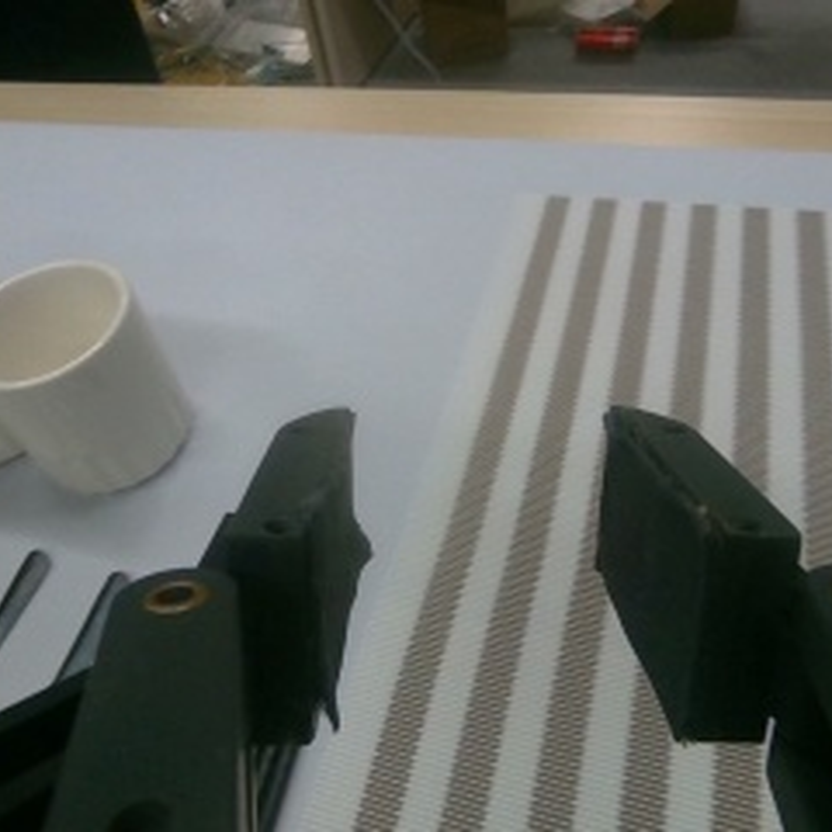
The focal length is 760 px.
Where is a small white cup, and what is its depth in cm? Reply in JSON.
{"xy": [67, 369], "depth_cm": 23.9}
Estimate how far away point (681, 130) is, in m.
0.419
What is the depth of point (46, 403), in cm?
24.5
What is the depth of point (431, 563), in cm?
25.1
